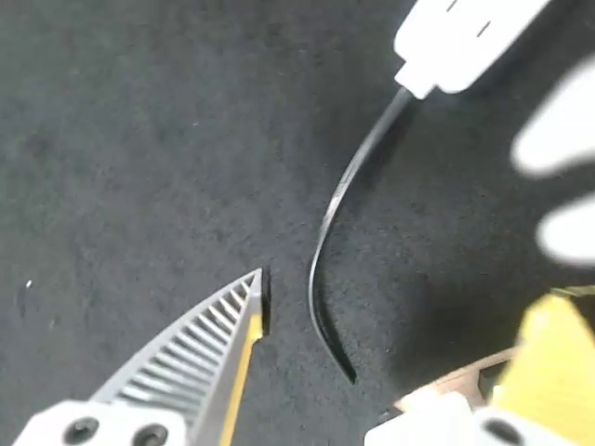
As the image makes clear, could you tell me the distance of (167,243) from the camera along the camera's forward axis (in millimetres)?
185

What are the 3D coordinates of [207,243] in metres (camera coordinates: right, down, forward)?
(-0.034, 0.011, 0.182)

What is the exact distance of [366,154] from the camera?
6.36 inches

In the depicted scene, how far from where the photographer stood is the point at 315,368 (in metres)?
0.186

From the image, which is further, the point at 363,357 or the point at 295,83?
the point at 363,357

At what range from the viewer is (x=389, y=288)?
6.78 inches

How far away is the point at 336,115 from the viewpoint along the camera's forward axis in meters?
0.160

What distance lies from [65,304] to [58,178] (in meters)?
0.060

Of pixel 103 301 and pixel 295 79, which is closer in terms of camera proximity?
pixel 295 79

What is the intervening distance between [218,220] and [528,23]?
134 mm

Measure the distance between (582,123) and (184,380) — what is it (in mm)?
153

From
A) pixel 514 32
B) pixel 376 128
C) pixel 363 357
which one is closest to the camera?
pixel 514 32

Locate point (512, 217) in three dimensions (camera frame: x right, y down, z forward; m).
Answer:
(0.084, 0.000, 0.158)

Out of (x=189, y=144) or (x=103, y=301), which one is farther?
(x=103, y=301)

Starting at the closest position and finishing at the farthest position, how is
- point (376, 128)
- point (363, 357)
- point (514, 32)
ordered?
point (514, 32), point (376, 128), point (363, 357)

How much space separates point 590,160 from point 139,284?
7.34 inches

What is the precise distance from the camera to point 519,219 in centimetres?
15.8

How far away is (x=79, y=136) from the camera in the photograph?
0.594ft

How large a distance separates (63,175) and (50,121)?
0.077ft

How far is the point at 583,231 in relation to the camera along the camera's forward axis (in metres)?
0.155

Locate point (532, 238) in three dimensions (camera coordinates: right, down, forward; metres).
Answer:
(0.091, 0.008, 0.159)

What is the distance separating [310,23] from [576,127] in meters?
0.101

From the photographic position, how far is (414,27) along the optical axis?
0.137 m
